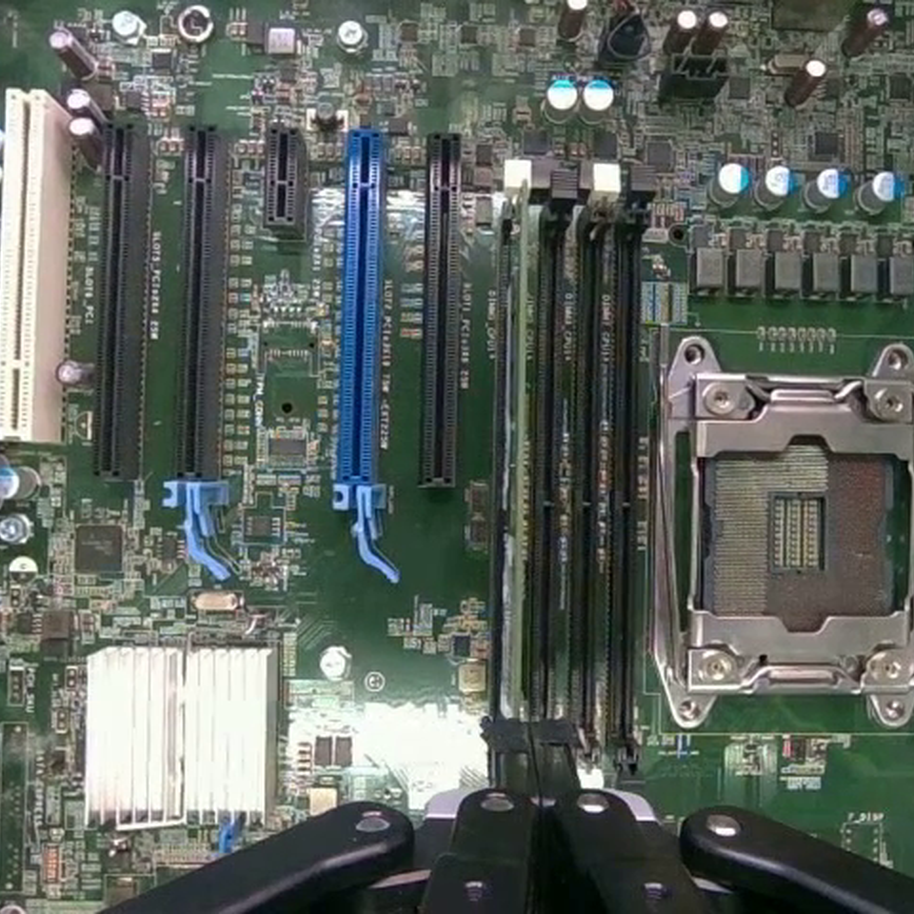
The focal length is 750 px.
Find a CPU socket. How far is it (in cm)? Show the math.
Position in the image: (798, 516)
Edge pixels: (804, 376), (804, 692)
Apparent span = 692 - 376 = 316 px
Real span ≈ 8.4 cm
Distance from the camera = focal length · real span / apparent span = 750 · 8.4 / 316 = 19.9 cm
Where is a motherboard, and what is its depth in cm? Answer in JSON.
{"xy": [324, 553], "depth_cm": 19.6}
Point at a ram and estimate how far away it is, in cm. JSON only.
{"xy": [520, 440], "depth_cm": 19.5}
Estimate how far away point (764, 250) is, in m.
0.203
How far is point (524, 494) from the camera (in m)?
0.196
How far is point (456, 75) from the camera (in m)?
0.201
